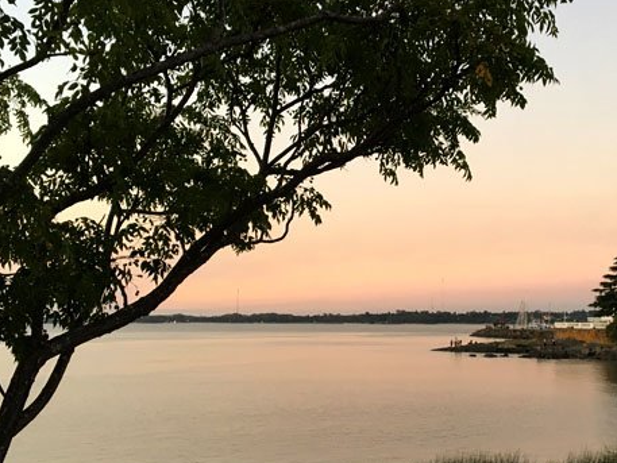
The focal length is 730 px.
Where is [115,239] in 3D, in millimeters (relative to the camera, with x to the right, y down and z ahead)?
(-1863, 79, 7338)

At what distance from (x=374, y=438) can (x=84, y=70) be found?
90.7 ft

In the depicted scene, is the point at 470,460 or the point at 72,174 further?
the point at 470,460

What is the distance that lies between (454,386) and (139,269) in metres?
53.4

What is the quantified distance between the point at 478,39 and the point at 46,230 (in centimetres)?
401

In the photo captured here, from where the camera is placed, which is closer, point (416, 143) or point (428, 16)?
point (428, 16)

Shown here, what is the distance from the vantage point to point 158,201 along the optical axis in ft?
24.8

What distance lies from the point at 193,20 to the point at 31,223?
2.55 metres

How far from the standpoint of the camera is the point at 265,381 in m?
64.6

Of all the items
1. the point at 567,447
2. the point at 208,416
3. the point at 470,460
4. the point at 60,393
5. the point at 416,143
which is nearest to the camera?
the point at 416,143

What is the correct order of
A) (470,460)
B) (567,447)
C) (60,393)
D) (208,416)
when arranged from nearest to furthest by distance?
(470,460) < (567,447) < (208,416) < (60,393)

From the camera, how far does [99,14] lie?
18.9ft

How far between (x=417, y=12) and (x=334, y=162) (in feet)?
5.88

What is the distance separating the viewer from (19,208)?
20.2 ft

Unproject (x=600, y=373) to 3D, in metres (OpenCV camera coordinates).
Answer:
(27.38, 13.32, 65.91)

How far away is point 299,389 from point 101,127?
5077 centimetres

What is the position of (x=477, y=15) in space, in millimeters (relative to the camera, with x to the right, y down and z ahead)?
(1579, -2019, 6694)

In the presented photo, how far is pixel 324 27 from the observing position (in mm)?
7595

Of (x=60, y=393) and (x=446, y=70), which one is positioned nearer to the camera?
(x=446, y=70)

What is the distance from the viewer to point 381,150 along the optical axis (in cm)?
811

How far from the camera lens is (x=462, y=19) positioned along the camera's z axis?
632cm

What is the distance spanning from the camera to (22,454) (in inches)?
1155

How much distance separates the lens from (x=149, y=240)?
7685 mm
